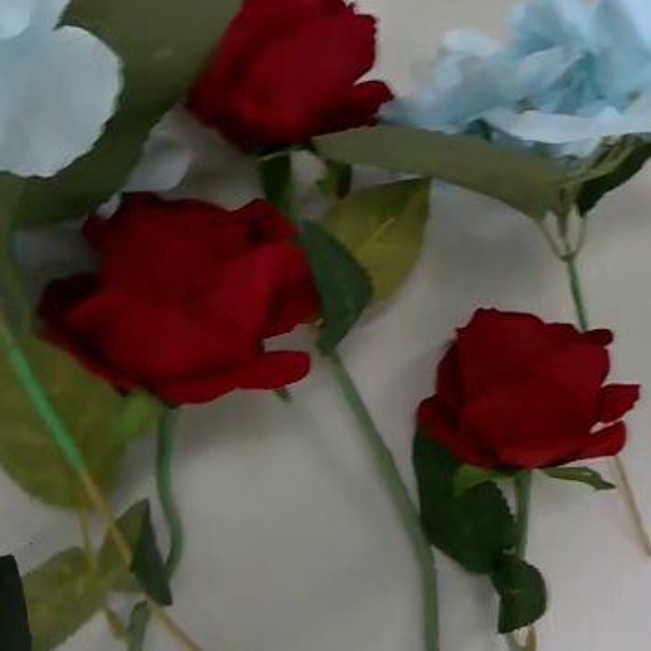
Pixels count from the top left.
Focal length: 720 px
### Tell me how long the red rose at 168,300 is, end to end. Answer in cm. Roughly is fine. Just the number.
9

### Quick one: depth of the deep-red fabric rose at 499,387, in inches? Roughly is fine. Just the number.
11

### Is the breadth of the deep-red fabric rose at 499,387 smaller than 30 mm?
No

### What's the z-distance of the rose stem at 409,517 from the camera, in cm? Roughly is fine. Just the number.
31

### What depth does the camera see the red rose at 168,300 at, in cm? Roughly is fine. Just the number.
22

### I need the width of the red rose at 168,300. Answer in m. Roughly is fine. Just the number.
0.07

